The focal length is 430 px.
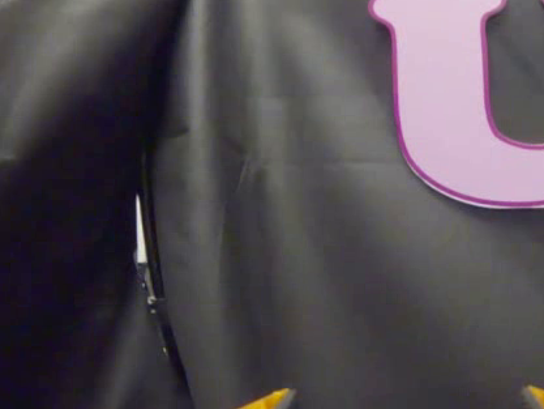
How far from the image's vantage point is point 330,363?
331 mm

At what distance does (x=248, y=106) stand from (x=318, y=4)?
0.127 m

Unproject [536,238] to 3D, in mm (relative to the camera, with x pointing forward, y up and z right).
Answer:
(282, -29, 201)

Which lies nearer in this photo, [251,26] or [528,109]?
[528,109]

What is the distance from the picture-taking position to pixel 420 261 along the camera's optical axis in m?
0.314

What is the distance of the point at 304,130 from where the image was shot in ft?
1.157

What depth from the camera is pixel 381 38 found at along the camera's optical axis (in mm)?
341

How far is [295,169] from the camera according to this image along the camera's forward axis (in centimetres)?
35.2

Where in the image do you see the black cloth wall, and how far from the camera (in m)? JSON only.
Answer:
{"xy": [303, 263], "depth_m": 0.343}

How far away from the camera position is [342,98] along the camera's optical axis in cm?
34.6

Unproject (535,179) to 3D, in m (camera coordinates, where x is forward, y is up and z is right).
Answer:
(0.284, 0.025, 0.201)

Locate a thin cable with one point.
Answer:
(146, 263)

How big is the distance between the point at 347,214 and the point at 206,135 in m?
0.147

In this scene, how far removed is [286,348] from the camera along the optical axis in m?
0.344

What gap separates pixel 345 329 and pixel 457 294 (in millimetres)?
97

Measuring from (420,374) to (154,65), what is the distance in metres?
0.399

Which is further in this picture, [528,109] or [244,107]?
[244,107]

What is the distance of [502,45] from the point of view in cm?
30.4
